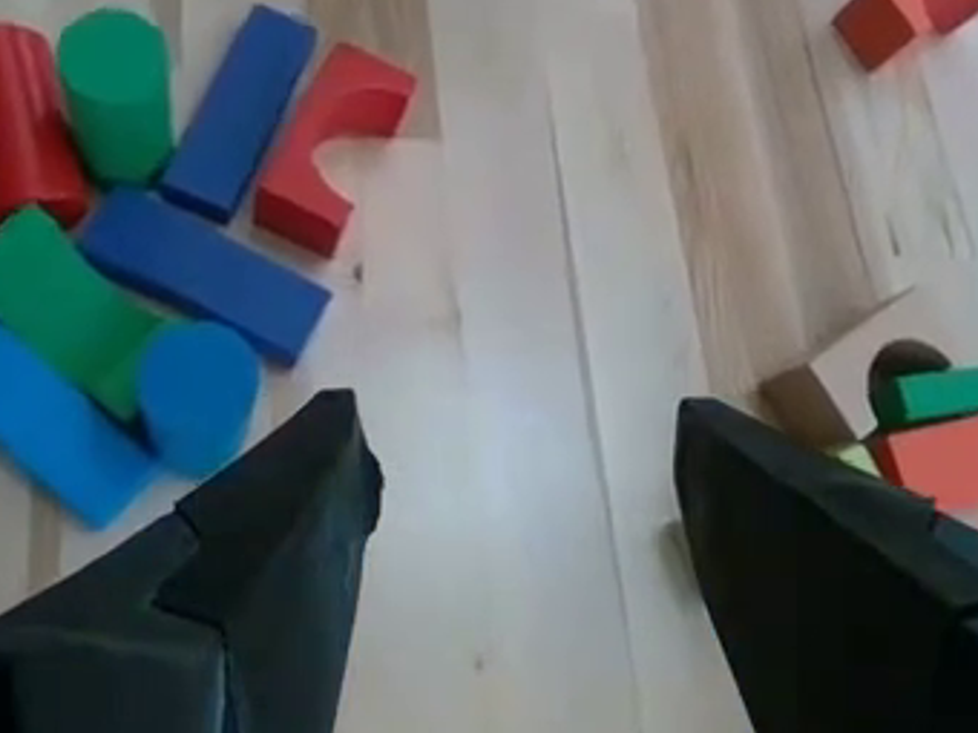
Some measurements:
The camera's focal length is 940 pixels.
> 1 cm: is the green round block at [113, 47] wider than that? (Y/N)
Y.
> So how far away from us is the green round block at [113, 47] in this picture (cm)? Leave out the unit.
25.3
> Which lies at a shorter distance from the camera: the long blue block at [234, 125] or the blue round block at [202, 369]?
blue round block
> Please compute the straight-line distance between the blue round block at [202, 369] and the green round block at [113, 47]. Give it in cm. Leave out the unit.
9.3
